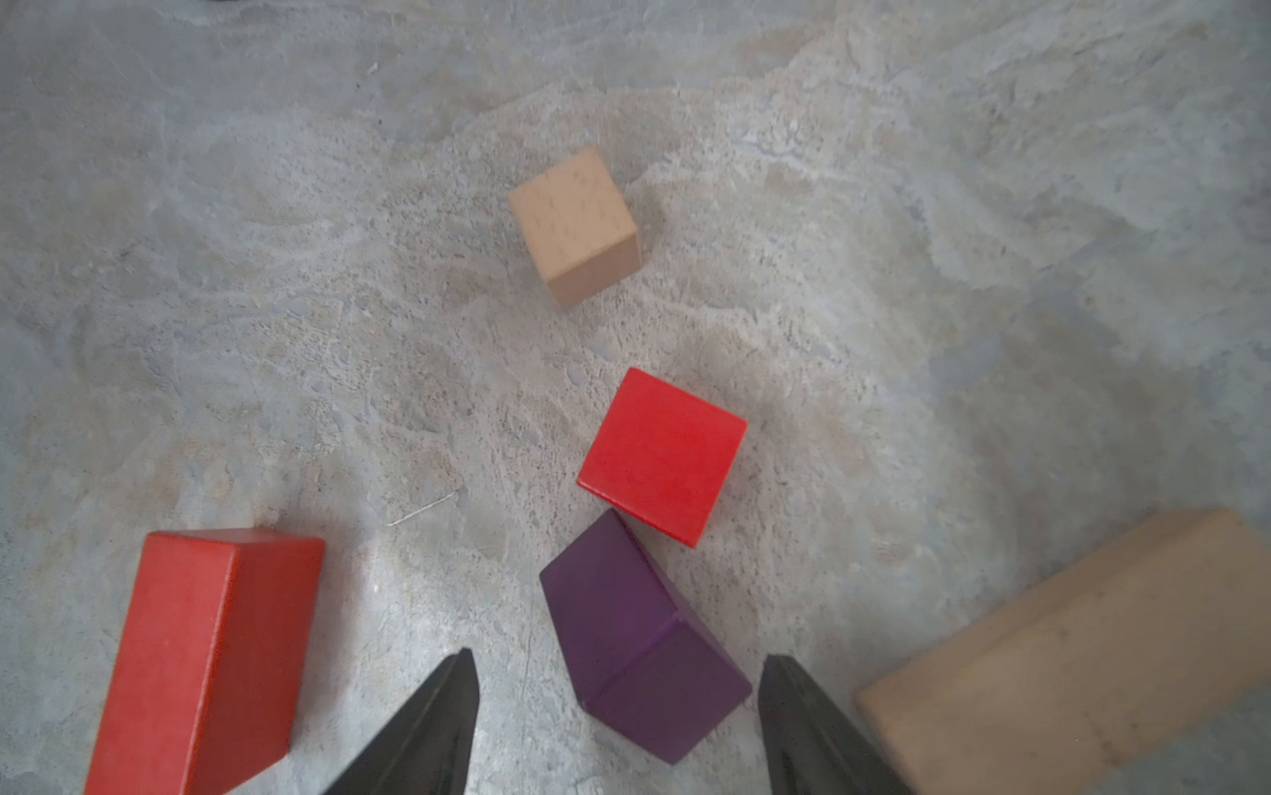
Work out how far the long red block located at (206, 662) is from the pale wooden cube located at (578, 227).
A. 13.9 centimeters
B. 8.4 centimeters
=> A
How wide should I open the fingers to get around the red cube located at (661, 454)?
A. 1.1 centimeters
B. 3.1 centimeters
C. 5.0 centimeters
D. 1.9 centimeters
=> B
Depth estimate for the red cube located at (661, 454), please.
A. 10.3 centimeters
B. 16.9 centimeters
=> A
